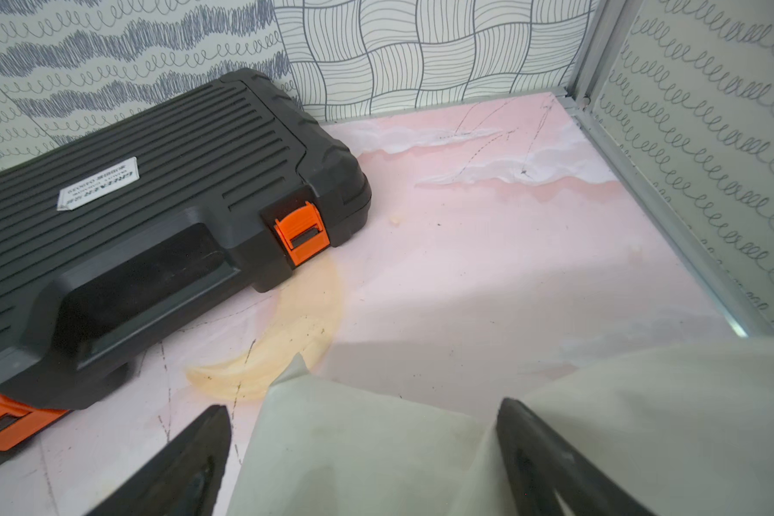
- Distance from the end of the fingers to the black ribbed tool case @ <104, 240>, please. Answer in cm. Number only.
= 24.1
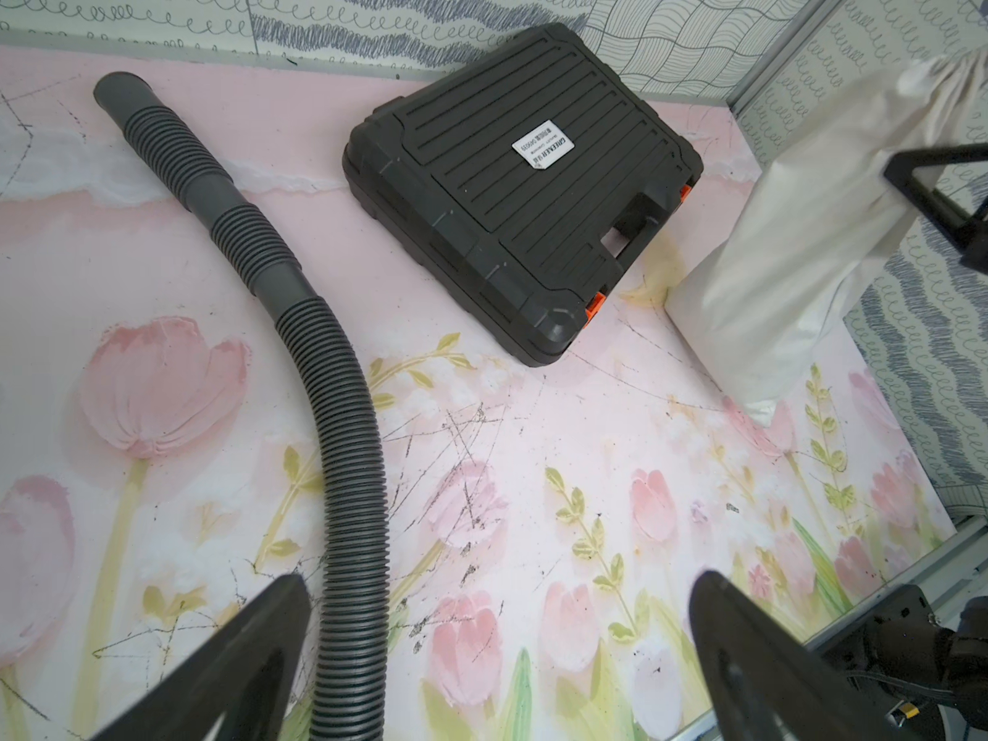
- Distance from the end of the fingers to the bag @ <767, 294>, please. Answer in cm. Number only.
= 41.1
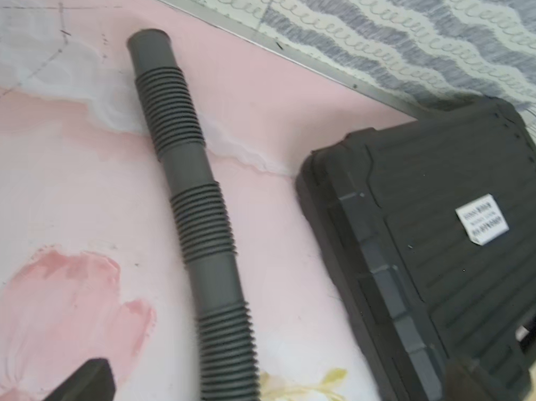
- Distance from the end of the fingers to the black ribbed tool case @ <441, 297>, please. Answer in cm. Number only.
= 28.1
